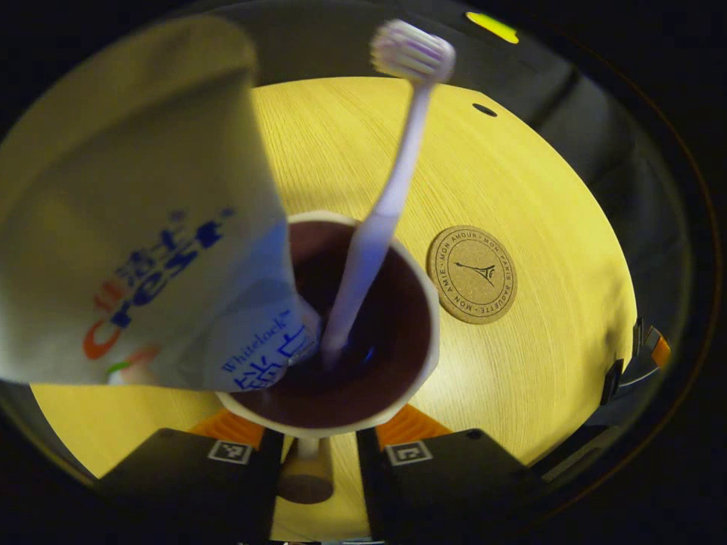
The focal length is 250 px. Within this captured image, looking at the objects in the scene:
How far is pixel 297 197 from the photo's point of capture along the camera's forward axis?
192 mm

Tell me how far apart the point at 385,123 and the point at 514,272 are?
9.42 inches

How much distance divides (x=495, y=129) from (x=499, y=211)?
0.774 feet

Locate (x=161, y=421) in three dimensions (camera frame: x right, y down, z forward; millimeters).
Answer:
(-157, 141, 107)

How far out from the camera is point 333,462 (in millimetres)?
125

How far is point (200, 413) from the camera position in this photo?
12.0cm

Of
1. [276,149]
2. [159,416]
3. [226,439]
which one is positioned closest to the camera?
[226,439]

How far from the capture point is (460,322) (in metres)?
0.17

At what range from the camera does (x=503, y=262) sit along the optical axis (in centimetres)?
19.9

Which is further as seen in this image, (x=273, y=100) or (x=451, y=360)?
(x=273, y=100)

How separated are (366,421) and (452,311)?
13.3 centimetres

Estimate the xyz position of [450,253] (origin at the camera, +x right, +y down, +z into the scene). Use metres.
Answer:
(0.072, -0.017, 0.191)

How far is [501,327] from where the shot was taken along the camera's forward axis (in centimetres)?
18.0

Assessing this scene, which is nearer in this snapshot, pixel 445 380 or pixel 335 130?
pixel 445 380

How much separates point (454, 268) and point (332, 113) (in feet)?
0.82

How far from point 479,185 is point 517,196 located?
2.41 inches

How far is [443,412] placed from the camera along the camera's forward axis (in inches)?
5.92

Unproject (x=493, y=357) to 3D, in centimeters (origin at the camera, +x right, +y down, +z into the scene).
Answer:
(11.2, 7.7, 17.0)

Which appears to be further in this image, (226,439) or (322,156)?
(322,156)

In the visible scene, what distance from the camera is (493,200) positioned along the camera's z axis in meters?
0.23

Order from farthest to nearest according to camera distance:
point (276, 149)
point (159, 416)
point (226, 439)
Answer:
1. point (276, 149)
2. point (159, 416)
3. point (226, 439)

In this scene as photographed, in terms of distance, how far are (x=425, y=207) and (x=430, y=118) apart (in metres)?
0.20

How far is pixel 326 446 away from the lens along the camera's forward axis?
0.13 metres
